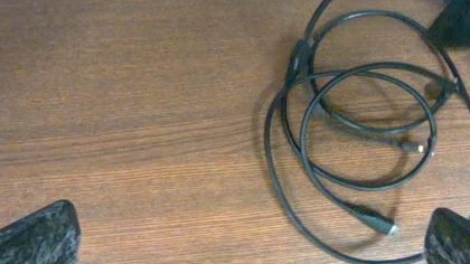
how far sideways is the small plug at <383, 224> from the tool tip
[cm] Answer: Roughly 11 cm right.
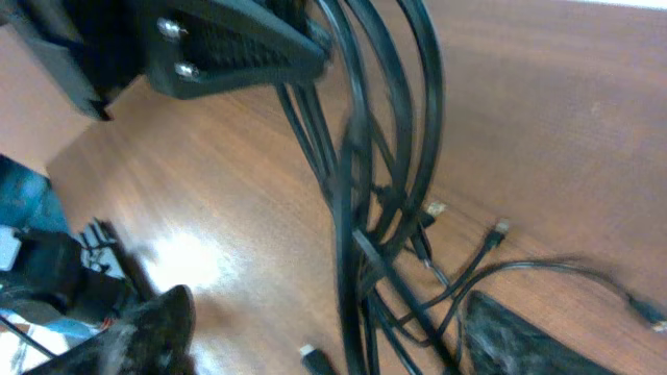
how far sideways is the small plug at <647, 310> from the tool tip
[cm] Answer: Roughly 26 cm right.
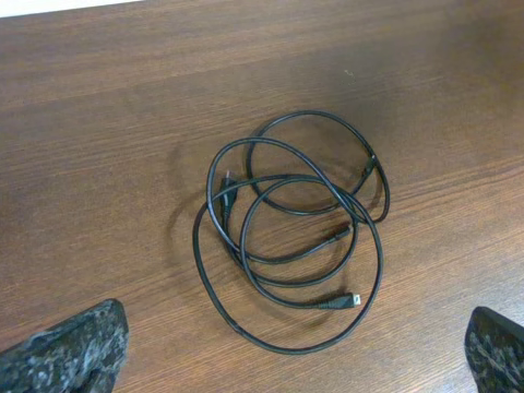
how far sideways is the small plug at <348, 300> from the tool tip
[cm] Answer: Roughly 5 cm right.
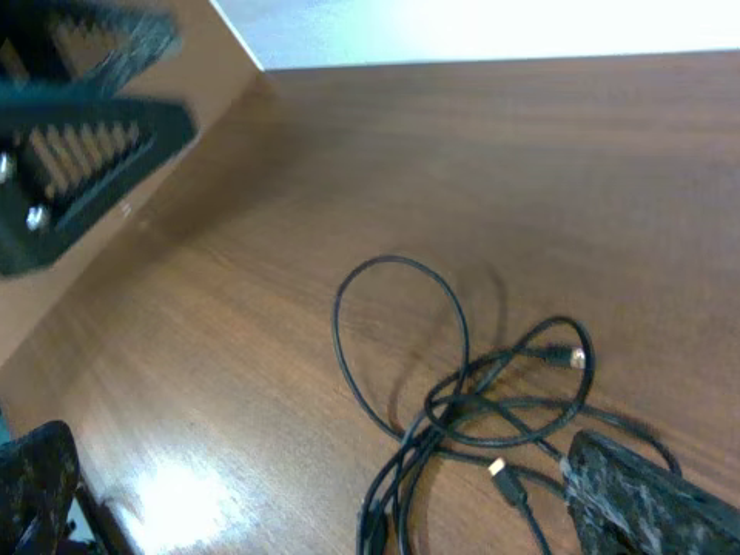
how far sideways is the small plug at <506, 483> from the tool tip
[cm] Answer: Roughly 13 cm right.
